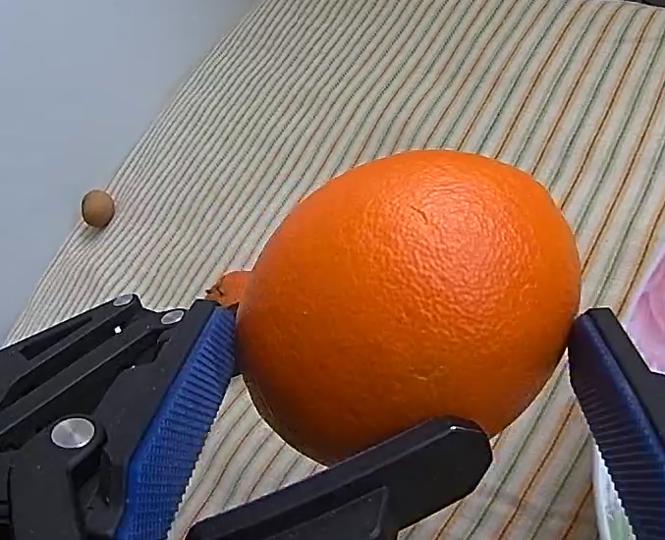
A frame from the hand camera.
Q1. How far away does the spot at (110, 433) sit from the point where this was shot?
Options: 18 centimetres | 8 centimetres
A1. 8 centimetres

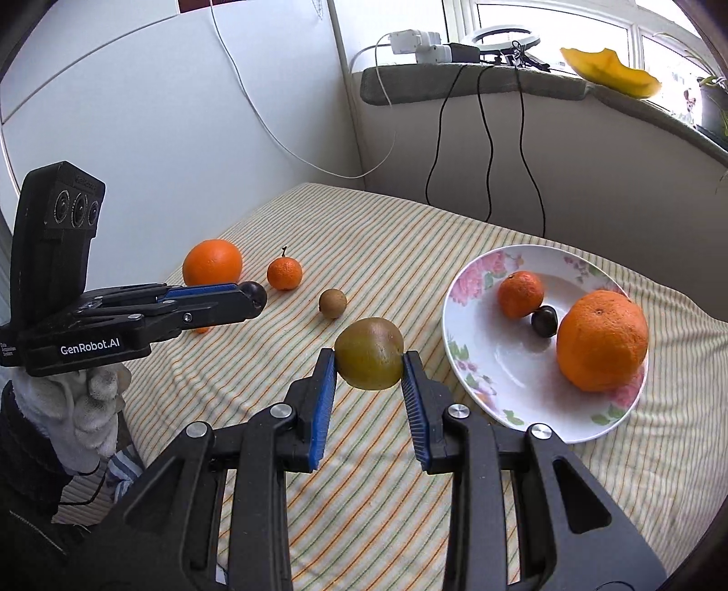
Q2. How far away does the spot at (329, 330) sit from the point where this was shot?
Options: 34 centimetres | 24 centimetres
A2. 24 centimetres

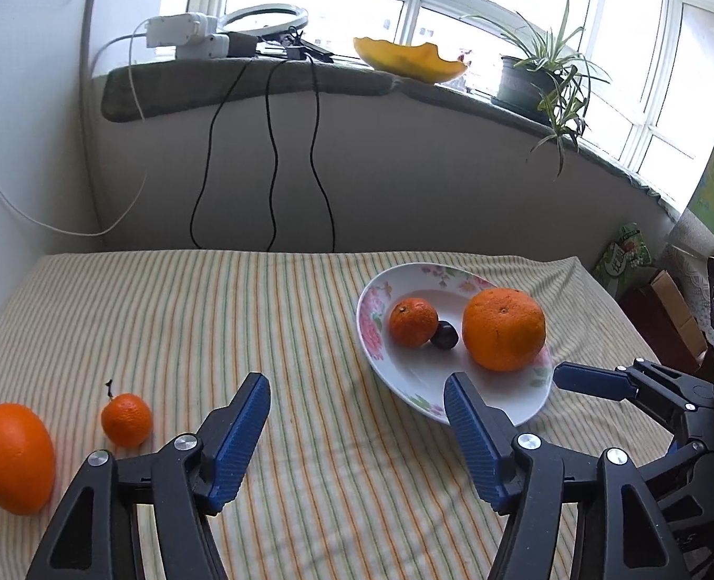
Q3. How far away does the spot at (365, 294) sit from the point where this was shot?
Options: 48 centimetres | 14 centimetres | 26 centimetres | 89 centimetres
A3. 26 centimetres

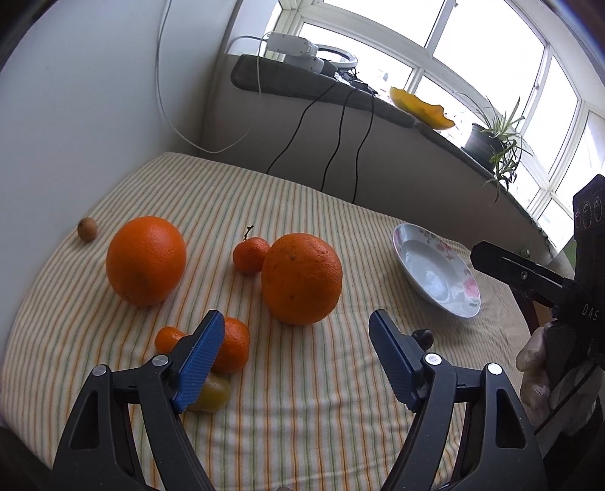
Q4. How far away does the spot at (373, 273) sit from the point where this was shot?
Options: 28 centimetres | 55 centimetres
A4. 28 centimetres

